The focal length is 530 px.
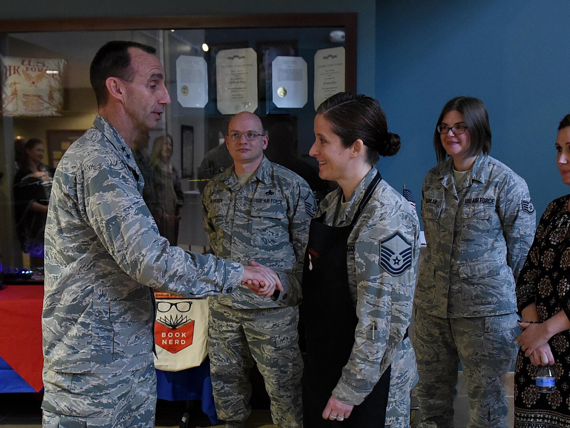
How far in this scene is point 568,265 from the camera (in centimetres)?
203

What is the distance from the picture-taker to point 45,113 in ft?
11.6

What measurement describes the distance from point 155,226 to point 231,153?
4.89 ft

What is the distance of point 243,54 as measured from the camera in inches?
137

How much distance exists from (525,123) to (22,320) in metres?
3.49

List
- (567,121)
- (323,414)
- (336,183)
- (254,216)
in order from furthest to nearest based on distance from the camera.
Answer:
(336,183) → (254,216) → (567,121) → (323,414)

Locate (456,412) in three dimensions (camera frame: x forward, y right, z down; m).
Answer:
(3.50, 1.10, 1.27)

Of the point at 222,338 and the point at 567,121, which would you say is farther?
the point at 222,338

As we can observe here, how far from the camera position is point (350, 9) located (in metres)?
3.35

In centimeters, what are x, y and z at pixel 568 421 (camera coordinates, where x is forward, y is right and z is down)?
(197, 101, 74)

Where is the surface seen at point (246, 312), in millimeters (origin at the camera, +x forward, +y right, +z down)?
(2876, -210, 533)

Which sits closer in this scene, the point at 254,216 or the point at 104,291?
the point at 104,291

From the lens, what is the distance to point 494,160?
275cm

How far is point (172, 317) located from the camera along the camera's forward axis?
310cm

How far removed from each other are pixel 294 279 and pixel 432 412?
1.30 metres

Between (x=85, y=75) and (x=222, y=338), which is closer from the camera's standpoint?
(x=222, y=338)

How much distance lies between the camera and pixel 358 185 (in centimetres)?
177

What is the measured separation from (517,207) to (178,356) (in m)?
1.98

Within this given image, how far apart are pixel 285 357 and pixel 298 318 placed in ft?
0.82

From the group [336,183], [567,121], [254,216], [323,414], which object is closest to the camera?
[323,414]

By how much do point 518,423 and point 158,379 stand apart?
193 cm

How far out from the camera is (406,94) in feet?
12.4

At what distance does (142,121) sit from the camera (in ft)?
6.23
